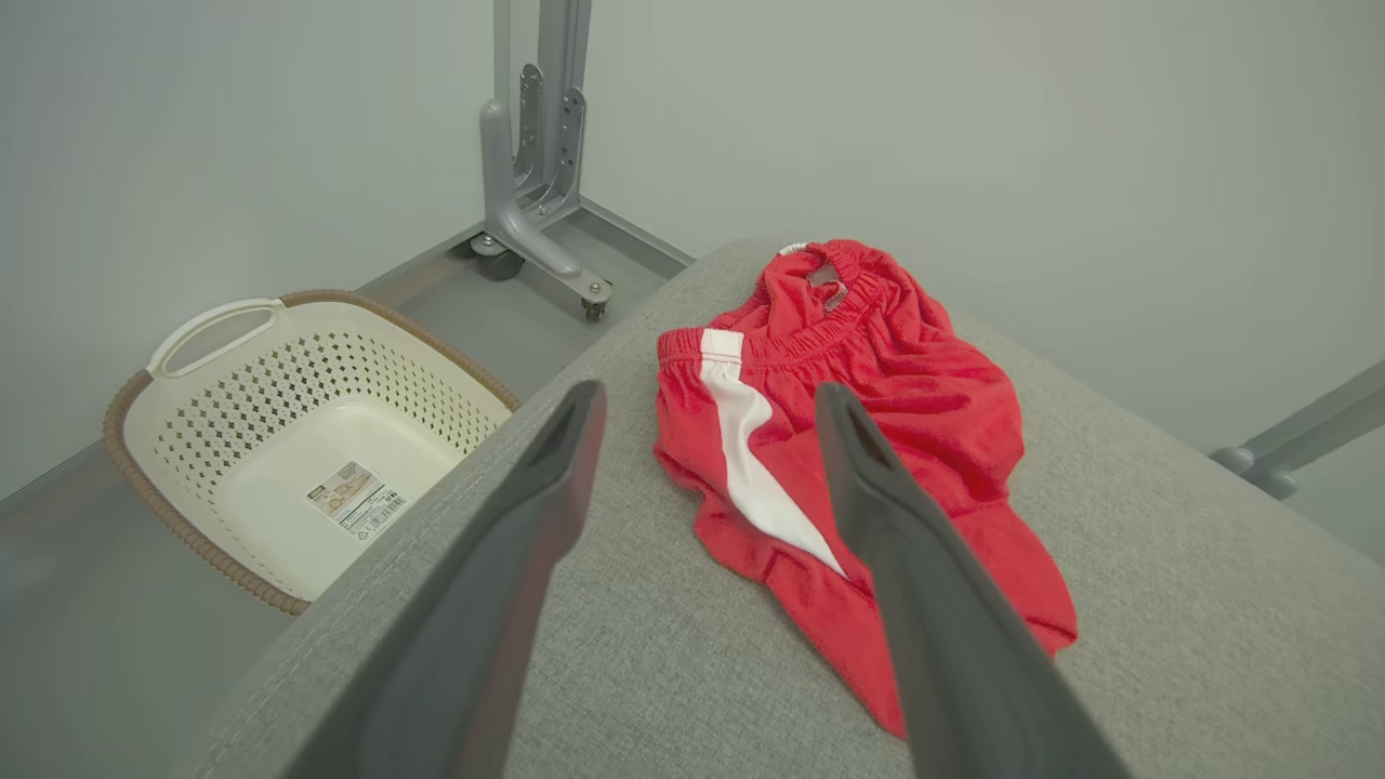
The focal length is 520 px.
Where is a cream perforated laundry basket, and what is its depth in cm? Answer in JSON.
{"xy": [291, 432], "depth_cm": 53.7}
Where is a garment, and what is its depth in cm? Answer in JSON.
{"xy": [938, 419], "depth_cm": 23.8}
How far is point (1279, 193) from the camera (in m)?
0.45
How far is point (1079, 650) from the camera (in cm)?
22.6
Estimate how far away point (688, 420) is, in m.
0.23
